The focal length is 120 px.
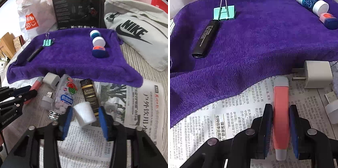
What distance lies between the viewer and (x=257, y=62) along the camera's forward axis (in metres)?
0.118

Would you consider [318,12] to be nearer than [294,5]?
Yes

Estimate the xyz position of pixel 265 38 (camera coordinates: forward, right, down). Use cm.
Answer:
(17.2, 1.6, -6.6)

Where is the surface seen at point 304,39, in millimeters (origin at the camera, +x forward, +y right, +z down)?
(168, 76, -69)

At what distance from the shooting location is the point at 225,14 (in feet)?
0.650

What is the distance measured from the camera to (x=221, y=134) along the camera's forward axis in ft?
0.393

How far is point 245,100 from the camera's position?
136mm

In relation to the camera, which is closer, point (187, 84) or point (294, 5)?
point (187, 84)

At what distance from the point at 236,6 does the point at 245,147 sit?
25.8 cm

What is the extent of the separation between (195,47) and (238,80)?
96mm

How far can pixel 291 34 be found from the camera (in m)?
0.175

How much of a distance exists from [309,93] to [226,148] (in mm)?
107

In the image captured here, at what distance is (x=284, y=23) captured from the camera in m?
0.190

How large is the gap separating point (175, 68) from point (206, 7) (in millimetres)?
163

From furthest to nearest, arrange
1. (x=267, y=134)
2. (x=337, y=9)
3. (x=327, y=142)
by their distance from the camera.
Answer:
(x=337, y=9) > (x=267, y=134) > (x=327, y=142)

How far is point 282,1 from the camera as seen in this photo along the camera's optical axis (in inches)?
9.09

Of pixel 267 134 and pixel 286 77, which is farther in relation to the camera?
pixel 286 77

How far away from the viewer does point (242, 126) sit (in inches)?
4.83

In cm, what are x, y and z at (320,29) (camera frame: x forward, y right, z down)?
(18.0, 11.4, -9.7)

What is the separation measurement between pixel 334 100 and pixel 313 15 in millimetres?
189

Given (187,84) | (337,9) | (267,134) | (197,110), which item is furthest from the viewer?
(337,9)

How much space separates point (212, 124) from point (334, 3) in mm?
322

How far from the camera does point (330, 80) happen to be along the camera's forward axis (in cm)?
11.2
